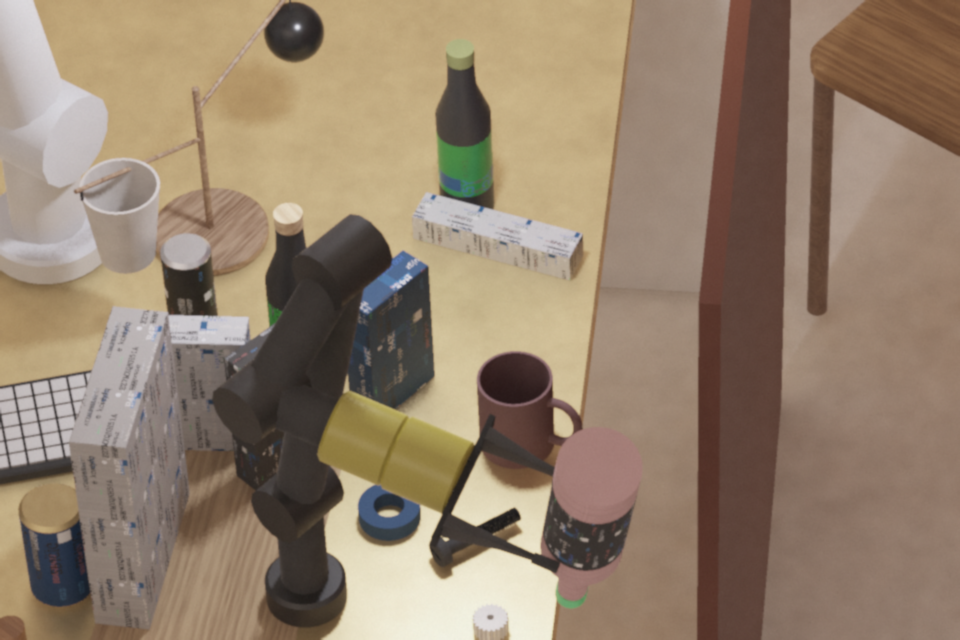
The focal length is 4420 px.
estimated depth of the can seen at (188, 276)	15.2 ft
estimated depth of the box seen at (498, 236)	15.6 ft
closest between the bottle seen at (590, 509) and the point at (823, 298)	the bottle seen at (590, 509)
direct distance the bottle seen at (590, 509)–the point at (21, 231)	3.6 ft
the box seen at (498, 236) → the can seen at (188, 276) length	1.2 ft
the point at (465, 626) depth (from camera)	14.5 ft
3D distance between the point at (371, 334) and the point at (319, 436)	1.7 ft
